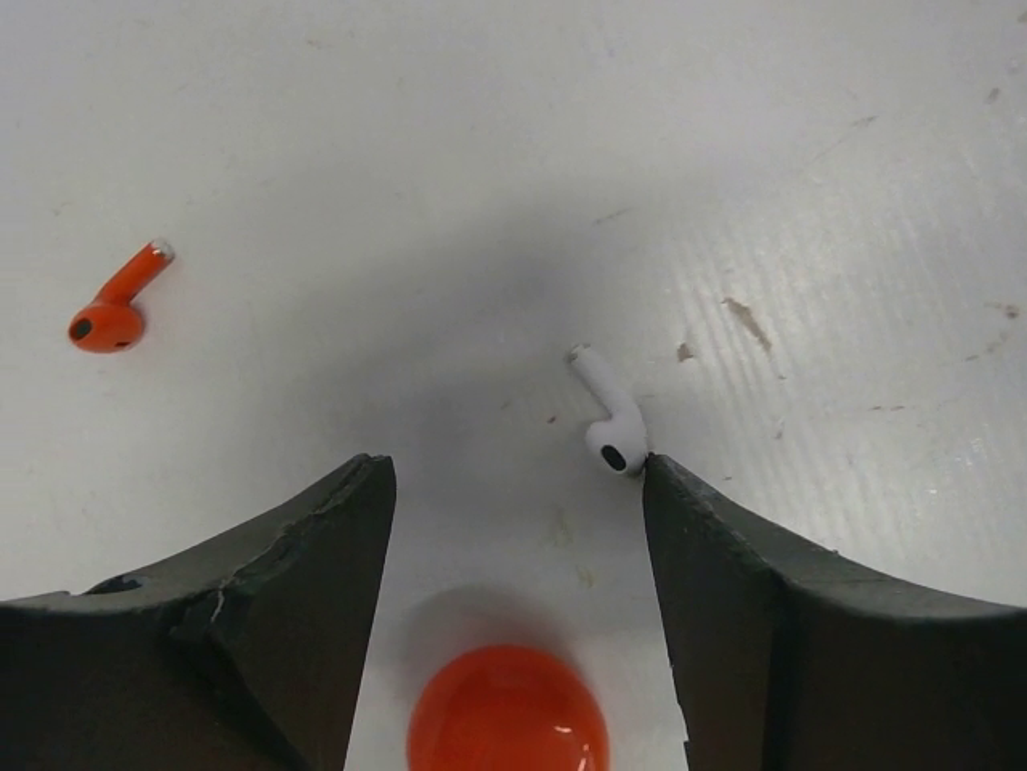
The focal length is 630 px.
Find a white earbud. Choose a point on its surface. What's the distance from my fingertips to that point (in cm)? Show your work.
Where the fingertips would meet: pixel (514, 468), depth ≈ 14.9 cm
White earbud: pixel (618, 440), depth ≈ 15.2 cm
Ahead = object depth − fingertip depth = 15.2 − 14.9 = 0.3 cm
Right of the fingertips ≈ 2.5 cm
Down from the fingertips ≈ -0.6 cm
Distance = √(ahead² + right² + down²) = √(0.3² + 2.5² + (-0.6)²) = 2.6 cm
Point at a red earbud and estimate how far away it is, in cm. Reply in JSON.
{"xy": [108, 325], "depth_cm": 15.4}
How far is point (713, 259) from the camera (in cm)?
14.6
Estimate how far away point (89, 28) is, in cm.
16.0
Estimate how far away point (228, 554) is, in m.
0.085
